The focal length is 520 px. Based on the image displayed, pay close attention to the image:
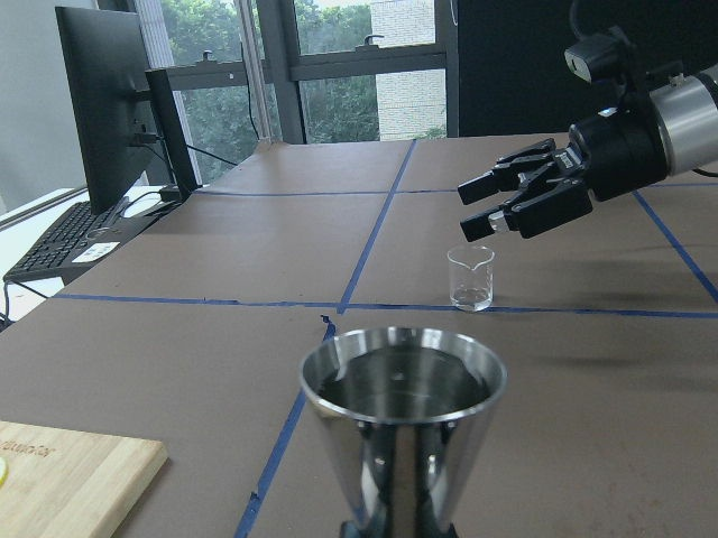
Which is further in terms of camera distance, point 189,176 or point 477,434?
point 189,176

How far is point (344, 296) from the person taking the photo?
62.2 centimetres

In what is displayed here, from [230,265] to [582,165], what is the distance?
47.7cm

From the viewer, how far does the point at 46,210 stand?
1.379 m

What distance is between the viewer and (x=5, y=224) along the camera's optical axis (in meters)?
1.294

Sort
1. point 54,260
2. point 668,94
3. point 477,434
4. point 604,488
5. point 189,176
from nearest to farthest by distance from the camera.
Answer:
point 477,434 < point 604,488 < point 668,94 < point 54,260 < point 189,176

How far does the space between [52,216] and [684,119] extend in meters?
1.384

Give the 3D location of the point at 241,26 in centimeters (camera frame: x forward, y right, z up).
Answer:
(121.3, -27.4, 57.3)

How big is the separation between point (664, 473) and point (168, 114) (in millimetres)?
1015

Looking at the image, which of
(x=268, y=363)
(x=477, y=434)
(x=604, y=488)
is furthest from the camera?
(x=268, y=363)

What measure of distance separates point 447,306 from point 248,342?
22.1 centimetres

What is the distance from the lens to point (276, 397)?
46.9 cm

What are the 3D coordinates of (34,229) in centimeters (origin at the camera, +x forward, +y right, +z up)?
(124.9, -78.1, 10.3)

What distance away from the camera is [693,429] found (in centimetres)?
39.0

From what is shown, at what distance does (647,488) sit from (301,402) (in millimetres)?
271

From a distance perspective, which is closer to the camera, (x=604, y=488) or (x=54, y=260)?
(x=604, y=488)

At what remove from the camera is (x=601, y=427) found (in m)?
0.401

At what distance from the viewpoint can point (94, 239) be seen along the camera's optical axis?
97.3 centimetres

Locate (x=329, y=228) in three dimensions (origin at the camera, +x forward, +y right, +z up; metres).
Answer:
(0.824, -0.048, 0.070)

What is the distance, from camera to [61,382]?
1.696 ft

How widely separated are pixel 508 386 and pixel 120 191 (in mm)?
796

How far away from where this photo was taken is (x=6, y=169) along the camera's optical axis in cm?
204.4
